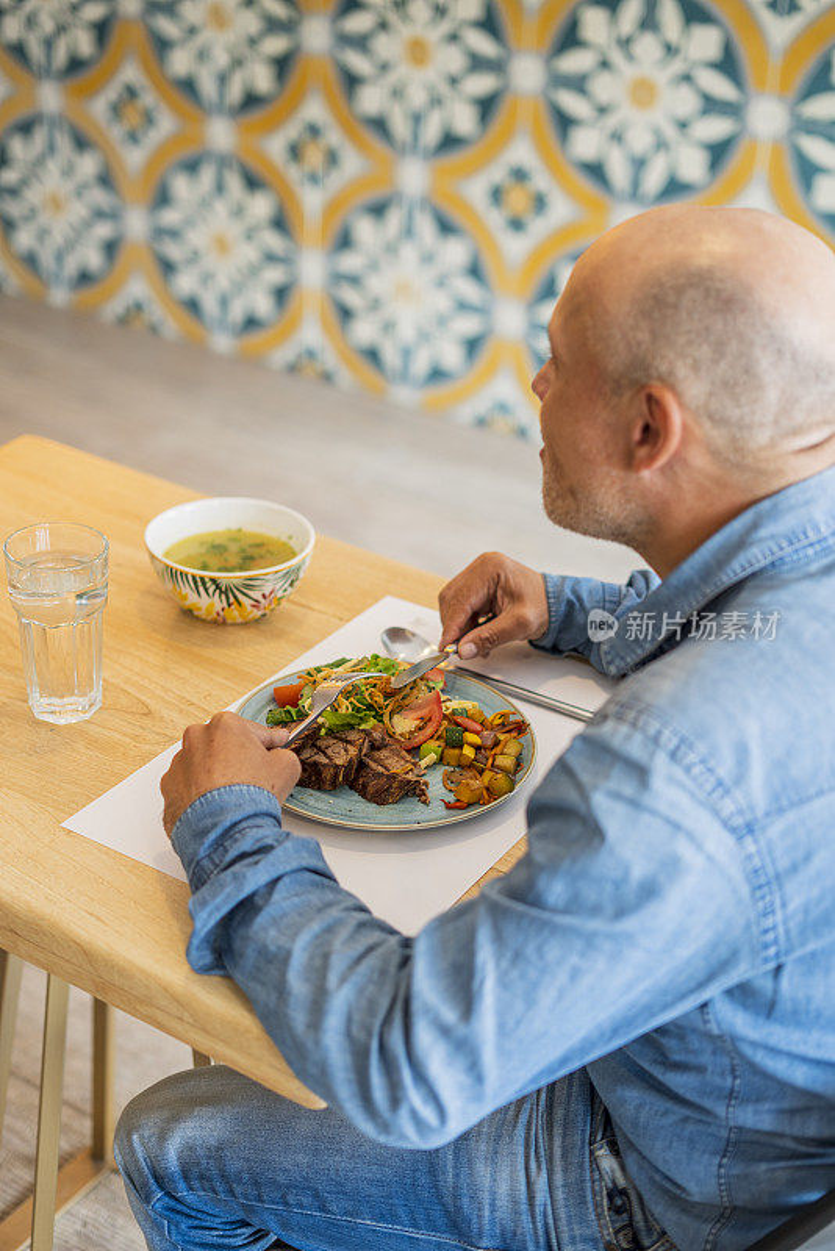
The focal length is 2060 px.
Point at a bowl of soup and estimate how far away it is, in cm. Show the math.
Pixel: (229, 555)
Endpoints: (149, 555), (310, 554)
Size in the image = √((310 - 149)² + (555 - 554)²) = 161 px
True size ≈ 14.9 cm
Depth = focal length × true size / size in the image = 2060 × 14.9 / 161 = 190.6 cm
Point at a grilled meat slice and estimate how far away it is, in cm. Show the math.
Pixel: (358, 765)
Endpoints: (291, 748), (426, 782)
Size in the image = √((426 - 291)² + (782 - 748)²) = 139 px
True size ≈ 11.0 cm
Depth = focal length × true size / size in the image = 2060 × 11.0 / 139 = 163.0 cm
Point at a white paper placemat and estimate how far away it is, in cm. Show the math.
Pixel: (360, 854)
Endpoints: (74, 831), (604, 699)
Size in the image = √((604 - 74)² + (831 - 699)²) = 546 px
True size ≈ 42.2 cm
Depth = focal length × true size / size in the image = 2060 × 42.2 / 546 = 159.2 cm
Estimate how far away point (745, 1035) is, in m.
1.390
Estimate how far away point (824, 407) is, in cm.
143.1
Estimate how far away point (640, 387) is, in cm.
144.0
